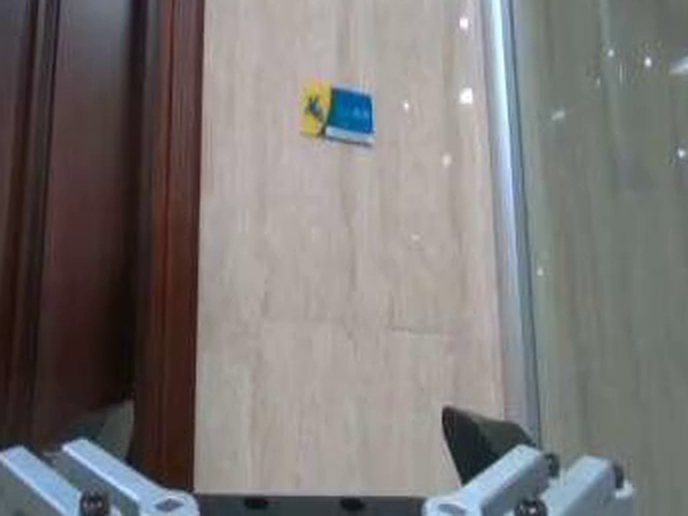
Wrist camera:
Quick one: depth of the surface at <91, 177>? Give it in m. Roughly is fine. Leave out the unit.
0.86
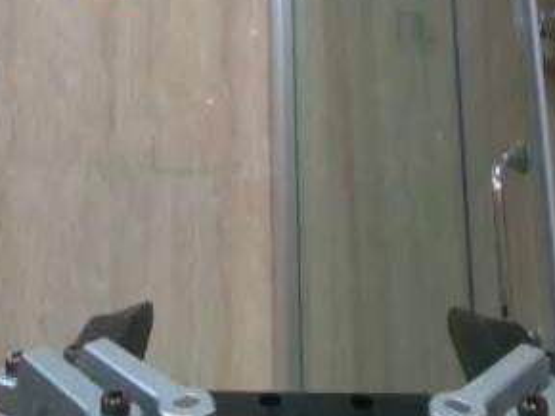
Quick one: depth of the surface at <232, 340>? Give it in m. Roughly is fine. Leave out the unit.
0.95
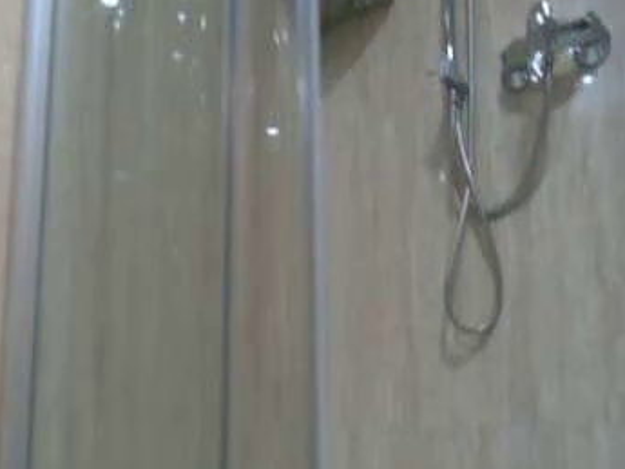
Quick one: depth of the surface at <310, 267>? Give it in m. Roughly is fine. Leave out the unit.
0.61
